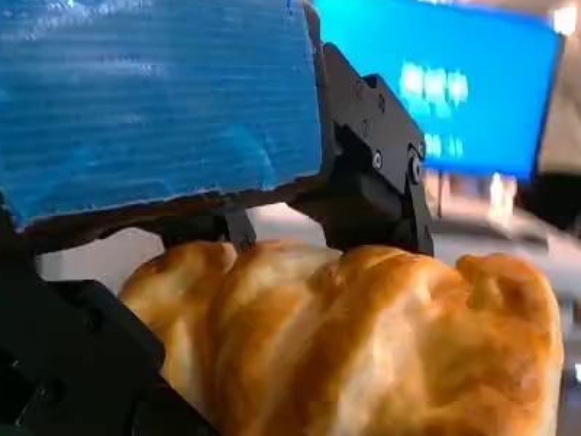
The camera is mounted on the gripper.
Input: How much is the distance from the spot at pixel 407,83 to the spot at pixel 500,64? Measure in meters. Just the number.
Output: 0.22
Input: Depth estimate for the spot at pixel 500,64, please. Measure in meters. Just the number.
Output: 1.23
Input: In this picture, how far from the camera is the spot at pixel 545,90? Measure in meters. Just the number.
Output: 1.27
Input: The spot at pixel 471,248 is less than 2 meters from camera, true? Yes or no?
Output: yes
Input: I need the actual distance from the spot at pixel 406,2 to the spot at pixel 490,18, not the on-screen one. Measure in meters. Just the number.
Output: 0.20
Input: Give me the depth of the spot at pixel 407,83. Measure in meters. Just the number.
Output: 1.19
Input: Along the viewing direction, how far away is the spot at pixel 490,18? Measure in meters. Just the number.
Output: 1.21
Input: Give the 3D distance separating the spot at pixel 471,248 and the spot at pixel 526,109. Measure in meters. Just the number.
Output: 0.45
